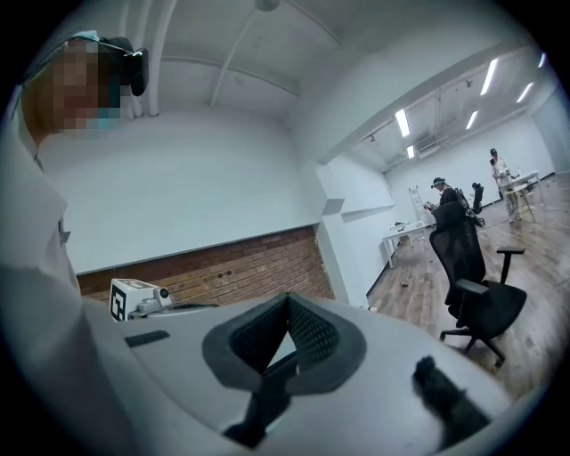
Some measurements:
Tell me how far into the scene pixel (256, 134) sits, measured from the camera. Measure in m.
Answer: 1.45 m, roughly.
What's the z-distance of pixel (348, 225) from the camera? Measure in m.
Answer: About 2.26 m.
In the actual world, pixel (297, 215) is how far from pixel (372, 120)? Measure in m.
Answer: That's roughly 1.29 m.
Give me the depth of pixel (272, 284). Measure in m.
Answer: Its depth is about 1.20 m.
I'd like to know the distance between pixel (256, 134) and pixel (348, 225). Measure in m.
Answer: That's roughly 2.00 m.
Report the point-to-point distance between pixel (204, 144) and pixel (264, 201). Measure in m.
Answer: Roughly 0.81 m.
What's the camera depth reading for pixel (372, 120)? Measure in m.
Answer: Maybe 1.01 m.
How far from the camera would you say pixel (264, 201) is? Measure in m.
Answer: Pixel (264, 201) sits about 1.24 m away.
